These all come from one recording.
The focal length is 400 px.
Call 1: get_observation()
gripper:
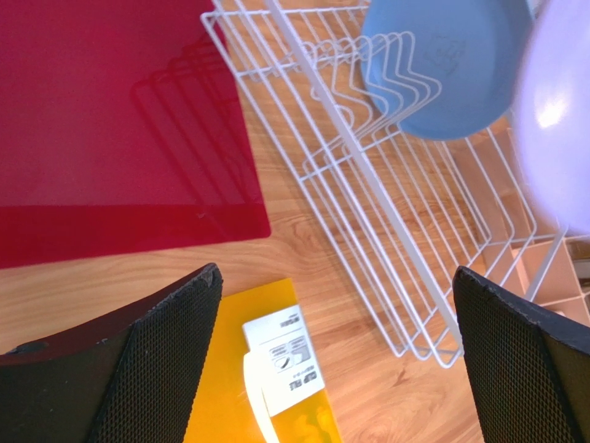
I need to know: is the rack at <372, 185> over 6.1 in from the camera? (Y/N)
Y
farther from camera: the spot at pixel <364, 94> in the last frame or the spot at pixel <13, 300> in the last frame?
the spot at pixel <364, 94> in the last frame
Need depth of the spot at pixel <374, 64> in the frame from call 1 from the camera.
19 in
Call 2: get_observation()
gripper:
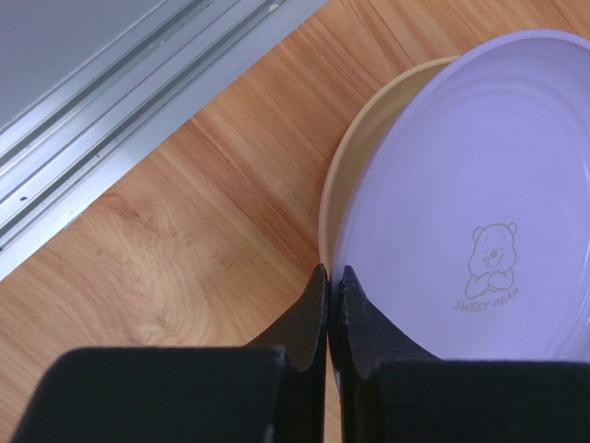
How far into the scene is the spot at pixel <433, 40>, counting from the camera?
10 in
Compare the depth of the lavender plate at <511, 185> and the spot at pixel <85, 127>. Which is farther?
the spot at pixel <85, 127>
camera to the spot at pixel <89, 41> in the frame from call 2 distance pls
10 in
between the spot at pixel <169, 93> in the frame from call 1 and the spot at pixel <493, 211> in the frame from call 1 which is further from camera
the spot at pixel <493, 211> in the frame from call 1
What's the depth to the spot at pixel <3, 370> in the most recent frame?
8 in
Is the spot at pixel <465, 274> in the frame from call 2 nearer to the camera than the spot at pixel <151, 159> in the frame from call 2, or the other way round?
the spot at pixel <465, 274> in the frame from call 2
